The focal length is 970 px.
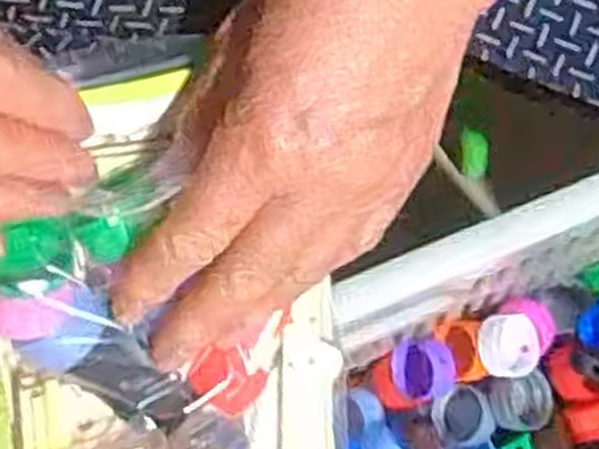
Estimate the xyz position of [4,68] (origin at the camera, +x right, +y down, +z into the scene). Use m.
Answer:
(-0.086, -0.046, 0.290)

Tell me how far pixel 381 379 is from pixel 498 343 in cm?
6.8

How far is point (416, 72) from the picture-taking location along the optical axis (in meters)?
0.30

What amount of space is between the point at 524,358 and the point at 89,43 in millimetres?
286

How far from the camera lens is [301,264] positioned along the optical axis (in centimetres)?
32.4

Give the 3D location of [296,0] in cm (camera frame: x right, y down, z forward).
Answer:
(-0.1, -6.6, 28.6)

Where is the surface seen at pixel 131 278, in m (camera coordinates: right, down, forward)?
(-0.054, 0.018, 0.319)

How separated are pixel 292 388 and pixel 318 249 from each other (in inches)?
3.92

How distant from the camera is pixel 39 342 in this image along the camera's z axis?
1.131 feet

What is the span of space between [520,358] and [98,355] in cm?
24.7

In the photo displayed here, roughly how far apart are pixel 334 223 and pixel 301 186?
0.02 meters

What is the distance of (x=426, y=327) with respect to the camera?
0.51 m

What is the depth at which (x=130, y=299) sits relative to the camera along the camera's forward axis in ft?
1.07

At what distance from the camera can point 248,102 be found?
0.29 m

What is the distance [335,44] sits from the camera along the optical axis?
0.935 feet

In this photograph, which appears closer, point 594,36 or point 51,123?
point 51,123

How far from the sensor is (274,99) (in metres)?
0.29

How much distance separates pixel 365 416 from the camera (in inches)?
20.07

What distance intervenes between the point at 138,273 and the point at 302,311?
0.292 ft
